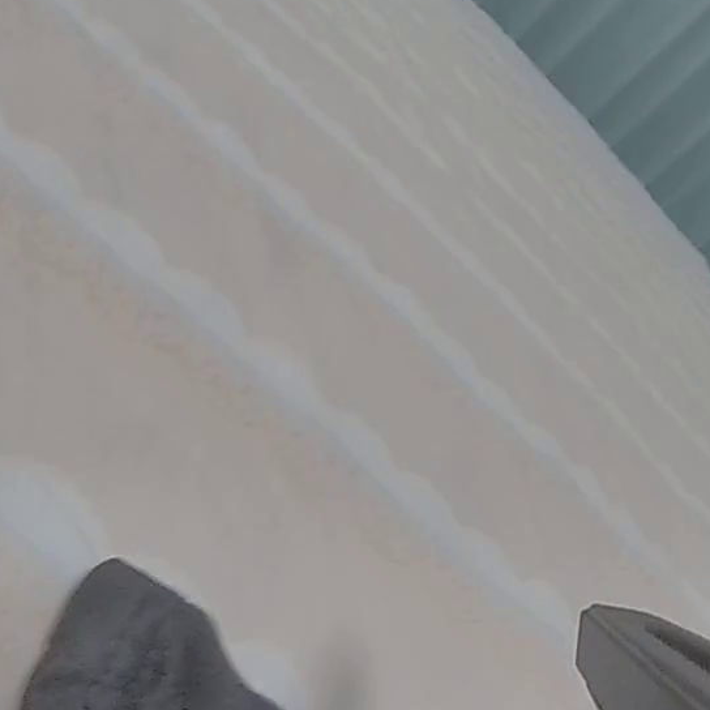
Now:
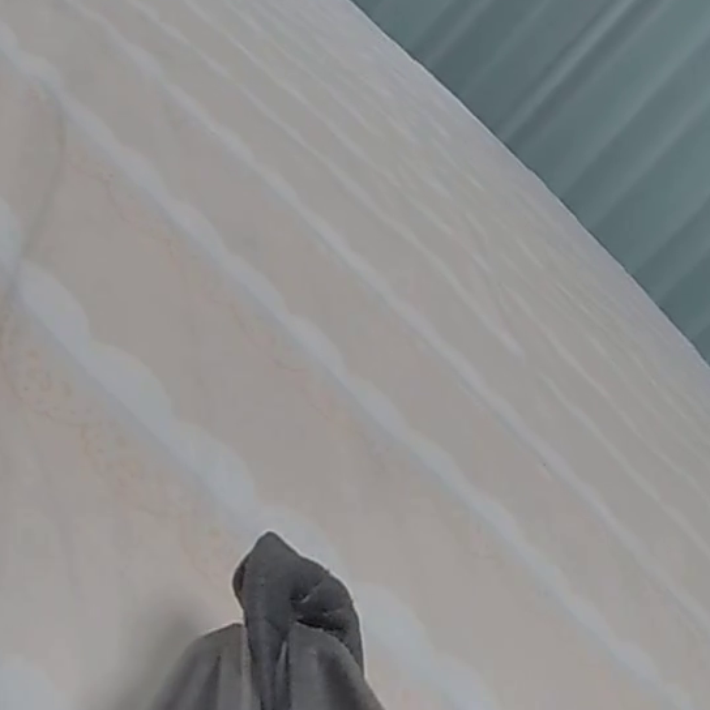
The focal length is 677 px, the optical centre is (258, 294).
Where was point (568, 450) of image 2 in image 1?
[486, 255]
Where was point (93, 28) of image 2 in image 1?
out of view
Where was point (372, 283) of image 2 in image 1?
[290, 94]
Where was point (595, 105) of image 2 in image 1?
out of view
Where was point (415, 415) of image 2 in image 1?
[323, 208]
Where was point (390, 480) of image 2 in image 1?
[292, 259]
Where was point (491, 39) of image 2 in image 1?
out of view
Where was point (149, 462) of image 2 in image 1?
[55, 228]
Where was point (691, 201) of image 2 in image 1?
[650, 45]
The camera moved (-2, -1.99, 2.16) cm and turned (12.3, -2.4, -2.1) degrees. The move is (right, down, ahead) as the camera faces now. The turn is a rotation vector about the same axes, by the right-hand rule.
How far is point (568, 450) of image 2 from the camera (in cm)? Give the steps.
In image 1: (486, 255)
Lens distortion: too large to triangulate
Depth by eye ≈ 30.7 cm
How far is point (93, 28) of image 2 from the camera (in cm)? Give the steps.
In image 1: out of view, so can't triangulate
Depth by eye ≈ 30.0 cm
